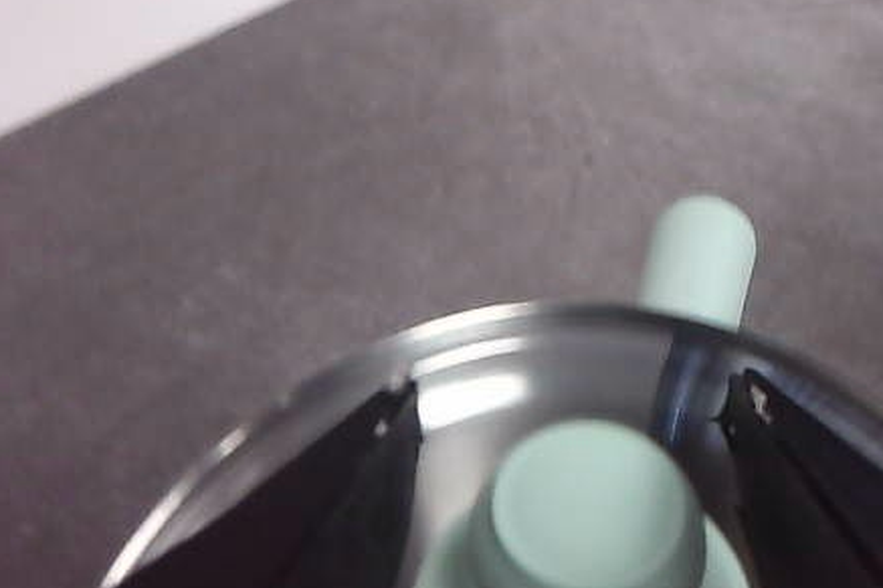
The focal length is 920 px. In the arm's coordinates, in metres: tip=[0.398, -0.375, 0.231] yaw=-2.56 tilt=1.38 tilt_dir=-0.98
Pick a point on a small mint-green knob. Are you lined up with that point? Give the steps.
Small mint-green knob: at (589, 518)
Where the gripper would land if lowered straight down: (585, 447)
Error right in the picture ≈ 0.000 m
Error up in the picture ≈ -0.011 m
Picture right, in the arm's axes = (cos(yaw), sin(yaw)) = (cos(-2.56), sin(-2.56)) = (-0.836, -0.549)
Picture up, in the arm's axes = (-sin(yaw), cos(yaw)) = (0.549, -0.836)
Move = error right * picture right + error up * picture up = 0.000 * (-0.836, -0.549) + (-0.011) * (0.549, -0.836) = (-0.006, 0.009) m
Goal = tip + move = (0.398, -0.375) + (-0.006, 0.009) = (0.392, -0.366) m
Distance to move = sqrt((-0.006)^2 + 0.009^2) = 0.011 m
Lined up (within 0.02 m)? 0.011 < 0.02, so yes
